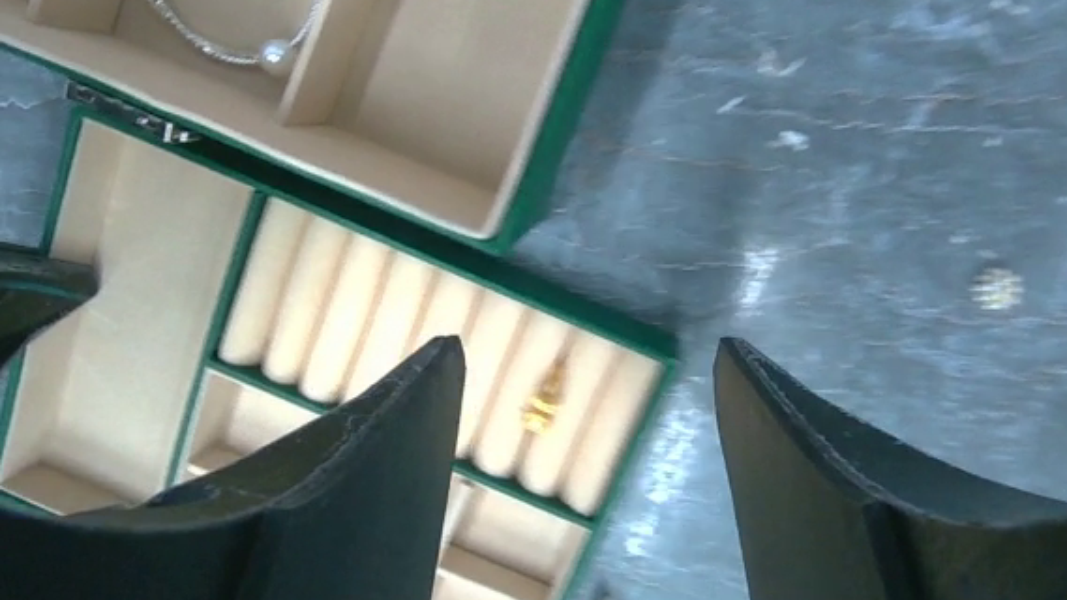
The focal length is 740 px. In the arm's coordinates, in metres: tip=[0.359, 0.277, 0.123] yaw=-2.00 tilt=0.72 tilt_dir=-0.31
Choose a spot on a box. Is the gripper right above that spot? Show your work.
Box: pixel (248, 310)
Spot straight below the gripper: (621, 265)
Offset right in the picture ≈ -0.126 m
Offset up in the picture ≈ -0.014 m
Picture right, in the arm's axes = (cos(yaw), sin(yaw)) = (cos(-2.00), sin(-2.00)) = (-0.416, -0.909)
Picture up, in the arm's axes = (-sin(yaw), cos(yaw)) = (0.909, -0.416)
Move = offset right * picture right + offset up * picture up = -0.126 * (-0.416, -0.909) + (-0.014) * (0.909, -0.416) = (0.040, 0.120) m
Target = tip + move = (0.359, 0.277) + (0.040, 0.120) = (0.399, 0.397) m
Distance to move = sqrt(0.040^2 + 0.120^2) = 0.126 m
Lined up (within 0.02 m)? 0.126 >= 0.02, so no
